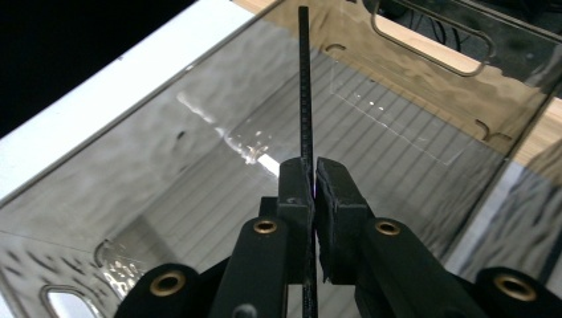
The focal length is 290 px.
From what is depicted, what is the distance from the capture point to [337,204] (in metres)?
0.072

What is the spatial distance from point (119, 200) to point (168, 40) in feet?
0.577

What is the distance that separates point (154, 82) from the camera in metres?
0.260

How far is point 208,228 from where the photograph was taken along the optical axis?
19.4 cm

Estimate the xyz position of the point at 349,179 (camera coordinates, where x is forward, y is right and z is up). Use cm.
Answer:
(8.5, 2.0, -0.6)

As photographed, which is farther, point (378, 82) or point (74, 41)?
point (74, 41)

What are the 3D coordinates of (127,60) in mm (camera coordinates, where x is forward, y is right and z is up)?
(275, -147, 95)

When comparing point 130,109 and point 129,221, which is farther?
point 129,221

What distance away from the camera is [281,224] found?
0.229ft

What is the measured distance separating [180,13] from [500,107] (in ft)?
0.978

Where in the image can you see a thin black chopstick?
(305, 80)

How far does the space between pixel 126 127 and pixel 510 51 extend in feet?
0.729

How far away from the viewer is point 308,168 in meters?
0.104

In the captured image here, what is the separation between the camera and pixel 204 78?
176 millimetres

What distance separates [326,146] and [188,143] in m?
0.099

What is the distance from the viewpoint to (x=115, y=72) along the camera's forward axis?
0.269 metres

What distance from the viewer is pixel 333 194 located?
0.255 feet

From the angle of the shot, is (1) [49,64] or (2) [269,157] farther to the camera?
(1) [49,64]
